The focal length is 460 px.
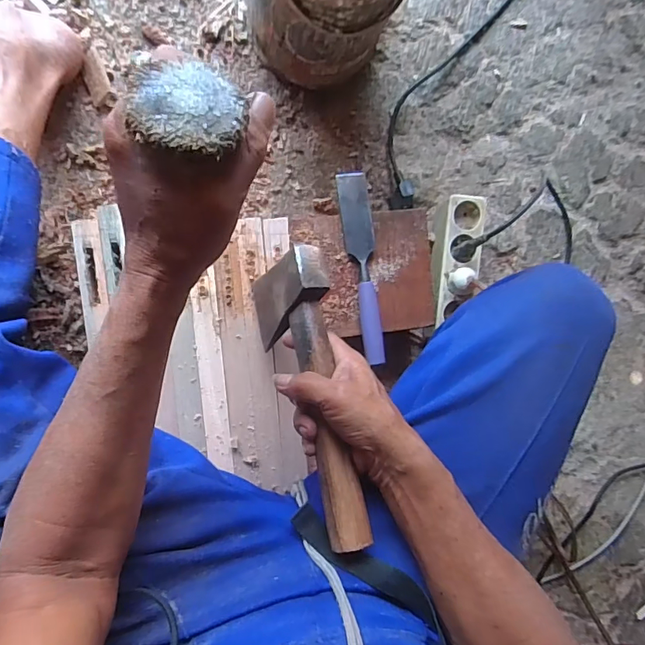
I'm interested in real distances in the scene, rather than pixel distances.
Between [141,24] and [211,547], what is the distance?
25.59 inches

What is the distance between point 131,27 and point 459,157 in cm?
47.3

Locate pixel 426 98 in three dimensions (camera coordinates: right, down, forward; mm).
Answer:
(135, -299, 729)

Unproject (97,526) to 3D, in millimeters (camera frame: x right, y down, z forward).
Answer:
(-150, 135, 272)

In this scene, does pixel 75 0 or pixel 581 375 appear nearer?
pixel 581 375

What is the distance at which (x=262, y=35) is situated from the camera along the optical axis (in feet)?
2.037

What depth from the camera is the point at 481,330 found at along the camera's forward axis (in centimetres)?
44.5

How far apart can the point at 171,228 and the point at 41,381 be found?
0.752ft

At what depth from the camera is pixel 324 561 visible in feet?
1.184

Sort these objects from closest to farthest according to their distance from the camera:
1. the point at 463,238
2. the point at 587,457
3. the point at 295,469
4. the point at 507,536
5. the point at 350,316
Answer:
the point at 507,536 < the point at 295,469 < the point at 350,316 < the point at 463,238 < the point at 587,457

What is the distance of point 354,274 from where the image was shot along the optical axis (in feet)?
2.029

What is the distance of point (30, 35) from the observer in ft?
1.781

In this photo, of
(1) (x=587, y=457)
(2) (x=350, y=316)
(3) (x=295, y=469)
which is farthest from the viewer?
(1) (x=587, y=457)

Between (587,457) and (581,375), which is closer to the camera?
(581,375)

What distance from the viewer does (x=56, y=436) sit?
10.62 inches

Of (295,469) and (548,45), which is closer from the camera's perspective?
(295,469)

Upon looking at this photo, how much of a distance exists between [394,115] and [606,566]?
767mm

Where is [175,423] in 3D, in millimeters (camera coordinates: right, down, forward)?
(-167, 116, 491)

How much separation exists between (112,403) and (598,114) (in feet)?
2.641

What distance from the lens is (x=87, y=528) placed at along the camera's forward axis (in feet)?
0.878

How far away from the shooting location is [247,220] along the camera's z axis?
528 millimetres

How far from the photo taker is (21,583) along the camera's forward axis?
0.235 meters

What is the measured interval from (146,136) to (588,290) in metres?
0.386
